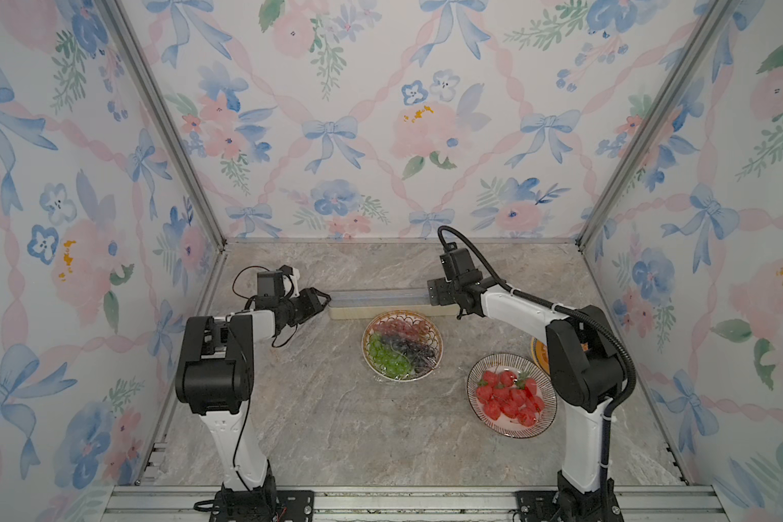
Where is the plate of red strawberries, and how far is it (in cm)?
(512, 395), 87.1 cm
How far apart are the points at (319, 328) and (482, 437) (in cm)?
48.4
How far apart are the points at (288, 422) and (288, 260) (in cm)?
50.2
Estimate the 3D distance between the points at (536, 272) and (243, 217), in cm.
92.3
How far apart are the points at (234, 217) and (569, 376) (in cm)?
103.5
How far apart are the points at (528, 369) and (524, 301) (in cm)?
35.0
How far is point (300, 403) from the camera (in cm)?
90.1
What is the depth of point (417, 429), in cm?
86.7
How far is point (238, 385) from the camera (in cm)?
52.4
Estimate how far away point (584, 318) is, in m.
0.542
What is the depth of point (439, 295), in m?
0.934
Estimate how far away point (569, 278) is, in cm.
114.6
